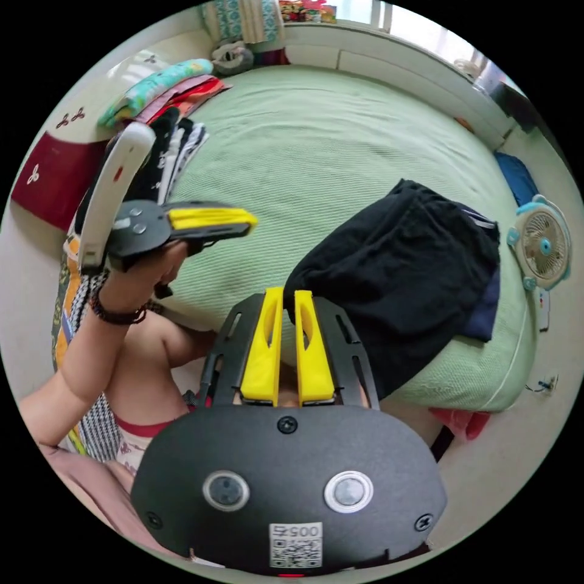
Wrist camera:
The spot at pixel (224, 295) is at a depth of 12 in.
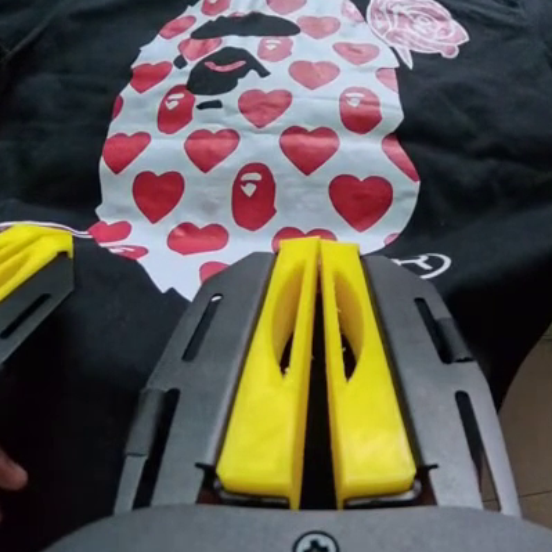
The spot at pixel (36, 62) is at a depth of 13 in.
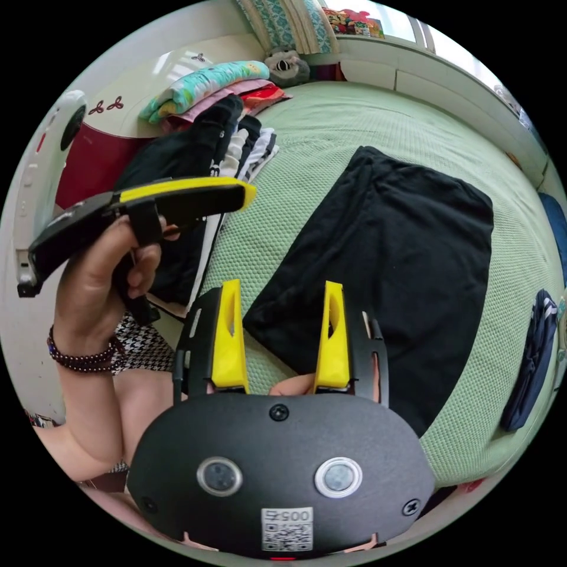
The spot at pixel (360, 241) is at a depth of 8 in.
